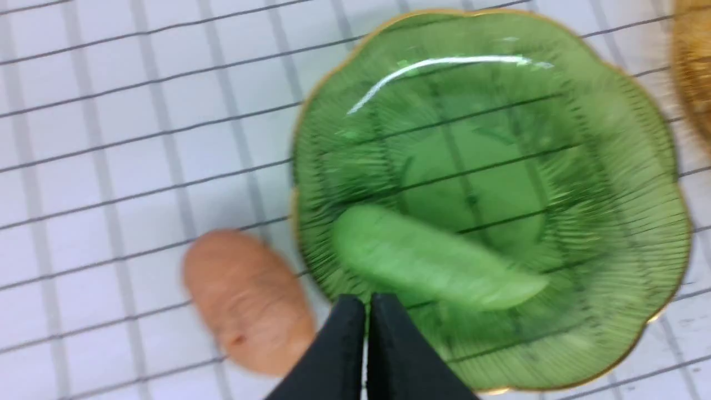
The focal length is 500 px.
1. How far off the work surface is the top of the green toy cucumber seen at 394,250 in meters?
0.049 m
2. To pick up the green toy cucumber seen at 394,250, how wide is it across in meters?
0.040 m
